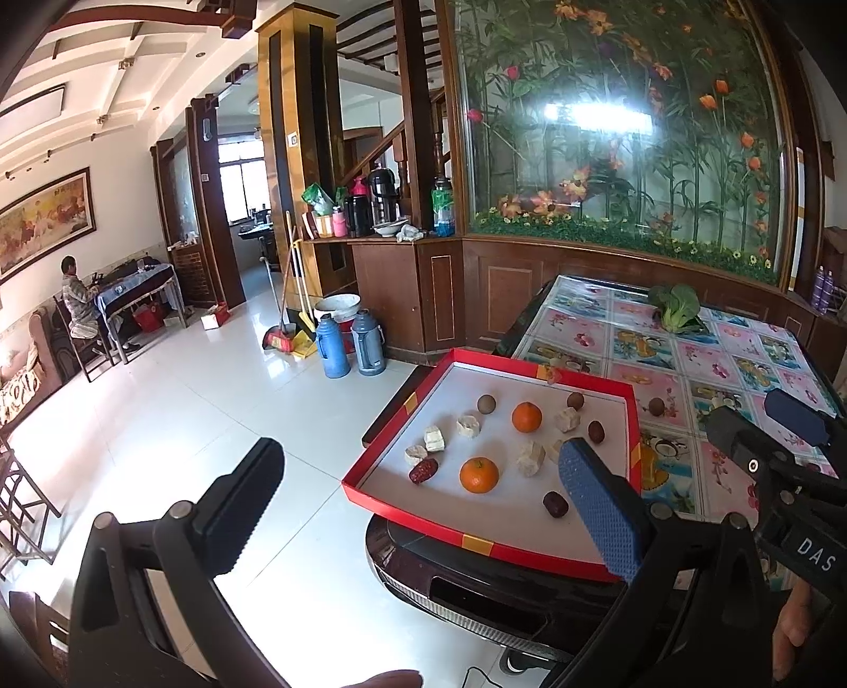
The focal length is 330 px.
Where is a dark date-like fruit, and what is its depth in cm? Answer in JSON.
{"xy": [427, 467], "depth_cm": 29.4}
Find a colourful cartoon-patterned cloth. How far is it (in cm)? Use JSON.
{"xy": [598, 331], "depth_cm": 55.9}
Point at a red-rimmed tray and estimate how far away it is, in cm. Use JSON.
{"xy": [507, 524], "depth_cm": 24.3}
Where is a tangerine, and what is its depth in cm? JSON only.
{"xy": [477, 476], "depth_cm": 26.5}
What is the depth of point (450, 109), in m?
1.27
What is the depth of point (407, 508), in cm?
26.8
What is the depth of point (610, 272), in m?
1.27
